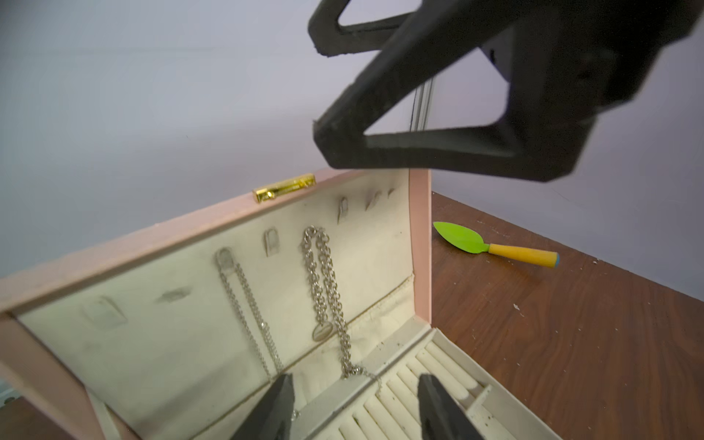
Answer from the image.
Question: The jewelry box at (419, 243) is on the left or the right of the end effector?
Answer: Right

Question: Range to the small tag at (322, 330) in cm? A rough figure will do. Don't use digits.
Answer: Twenty centimetres

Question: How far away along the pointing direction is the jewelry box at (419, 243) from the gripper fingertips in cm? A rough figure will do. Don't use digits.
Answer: Fourteen centimetres

